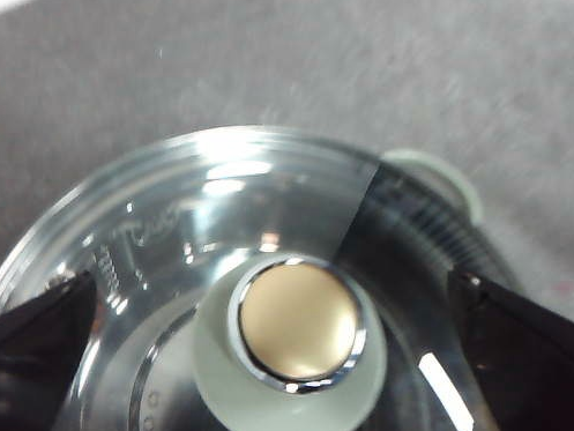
<question>How far is the knob at (292, 347) beyond where the jaws currently end, along the gripper axis? Answer in mm. Number only.</question>
<answer>25</answer>
<question>Is the lid at (183, 214) on the left or right of the gripper as seen in the photo?</question>
<answer>left</answer>
<question>From the hand camera, give the knob at (292, 347)'s vertical offset from the gripper centerline. Answer in mm. Number only. Positive means down.</question>
<answer>39</answer>
<question>Is the knob at (292, 347) left or right of the gripper, and by how much? Answer in mm. Number only. Use signs: + is left.</question>
<answer>-6</answer>
<question>how far do the fingers have to go forward to get to the lid at (183, 214)
Answer in mm. Number only.</question>
<answer>137</answer>
